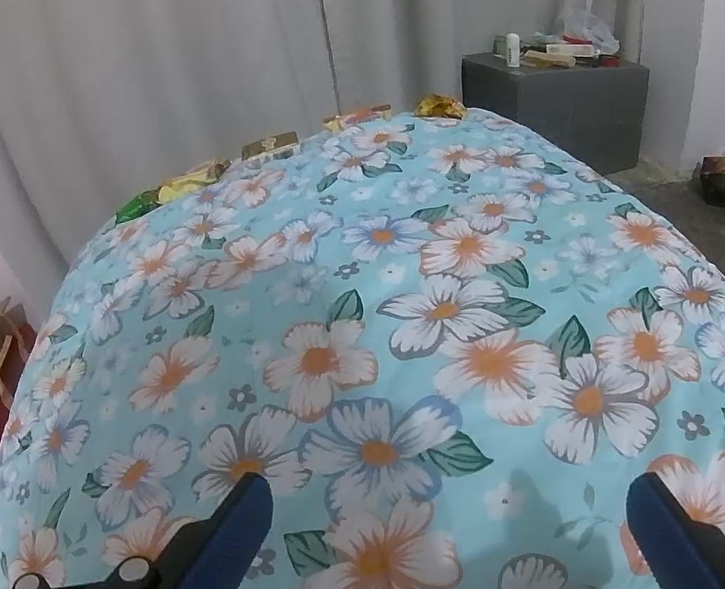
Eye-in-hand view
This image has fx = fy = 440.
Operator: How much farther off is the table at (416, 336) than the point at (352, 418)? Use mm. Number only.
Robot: 31
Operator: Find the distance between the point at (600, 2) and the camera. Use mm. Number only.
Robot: 1207
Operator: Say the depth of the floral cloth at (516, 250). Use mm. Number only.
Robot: 284
